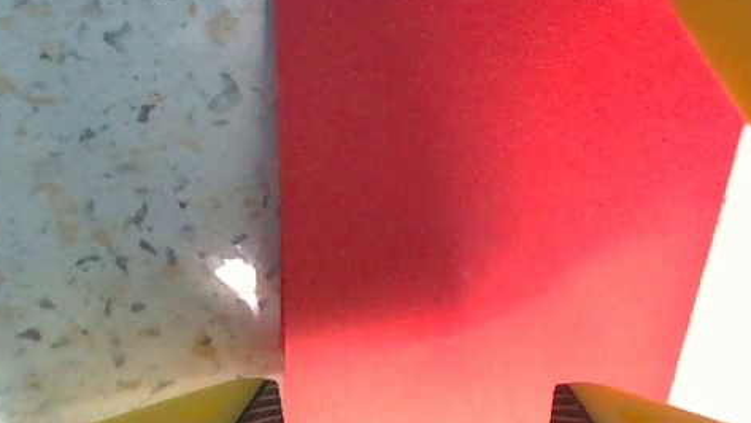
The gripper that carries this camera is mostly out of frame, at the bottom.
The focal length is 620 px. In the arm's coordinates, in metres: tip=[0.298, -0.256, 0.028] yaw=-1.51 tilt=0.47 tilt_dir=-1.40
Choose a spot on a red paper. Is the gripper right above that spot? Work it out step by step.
Red paper: at (472, 120)
Where the gripper would land: (373, 344)
Error right in the image ≈ 0.017 m
Error up in the image ≈ 0.038 m
Image right, in the arm's axes = (cos(yaw), sin(yaw)) = (cos(-1.51), sin(-1.51)) = (0.061, -0.998)
Image up, in the arm's axes = (-sin(yaw), cos(yaw)) = (0.998, 0.061)
Move = error right * image right + error up * image up = 0.017 * (0.061, -0.998) + 0.038 * (0.998, 0.061) = (0.039, -0.015) m
Goal = tip + move = (0.298, -0.256) + (0.039, -0.015) = (0.337, -0.271) m
Length of the move = sqrt(0.039^2 + (-0.015)^2) = 0.042 m
Lined up (within 0.02 m)? 0.042 >= 0.02, so no
